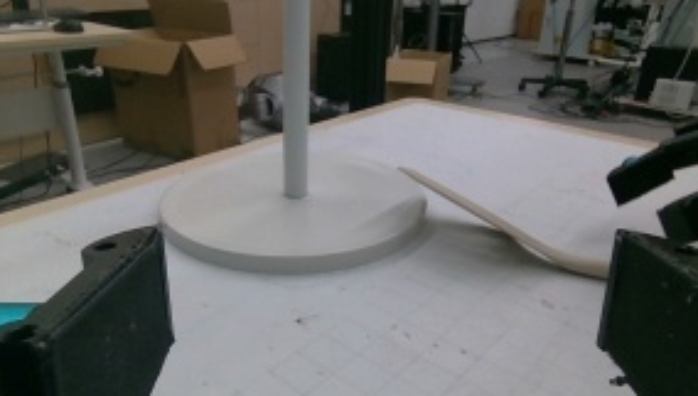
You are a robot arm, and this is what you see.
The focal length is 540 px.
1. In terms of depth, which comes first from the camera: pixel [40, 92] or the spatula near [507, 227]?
The spatula near [507, 227].
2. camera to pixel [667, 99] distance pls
Roughly 3.24 metres.
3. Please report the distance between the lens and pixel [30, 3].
Roughly 1.83 metres.
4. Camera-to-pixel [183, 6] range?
Roughly 2.40 metres.
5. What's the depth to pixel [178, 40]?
Roughly 2.31 metres.
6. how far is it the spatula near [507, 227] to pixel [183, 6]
Roughly 2.36 metres.
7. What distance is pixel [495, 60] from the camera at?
Roughly 5.01 metres.
